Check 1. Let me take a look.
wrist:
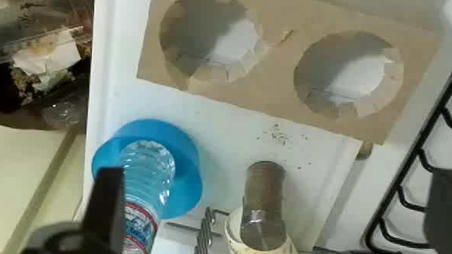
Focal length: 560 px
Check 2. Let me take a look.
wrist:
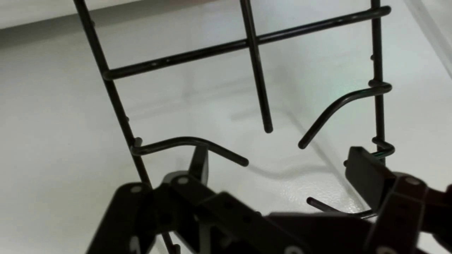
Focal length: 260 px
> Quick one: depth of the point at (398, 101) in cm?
34.7 cm
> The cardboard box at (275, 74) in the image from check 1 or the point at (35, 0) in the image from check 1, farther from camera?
the point at (35, 0) in the image from check 1
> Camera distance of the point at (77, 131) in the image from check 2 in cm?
33.8 cm
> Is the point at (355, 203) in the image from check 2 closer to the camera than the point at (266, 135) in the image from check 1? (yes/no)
yes
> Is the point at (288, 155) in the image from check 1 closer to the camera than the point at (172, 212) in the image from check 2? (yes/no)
no
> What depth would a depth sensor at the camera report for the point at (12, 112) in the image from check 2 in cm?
34.2 cm
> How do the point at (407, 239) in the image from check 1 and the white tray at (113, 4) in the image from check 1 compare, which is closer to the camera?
the white tray at (113, 4) in the image from check 1
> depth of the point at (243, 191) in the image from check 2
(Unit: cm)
32.0 cm
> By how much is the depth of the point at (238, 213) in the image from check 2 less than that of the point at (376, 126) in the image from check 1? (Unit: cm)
38.9 cm
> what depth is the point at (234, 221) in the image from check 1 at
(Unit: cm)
59.9 cm
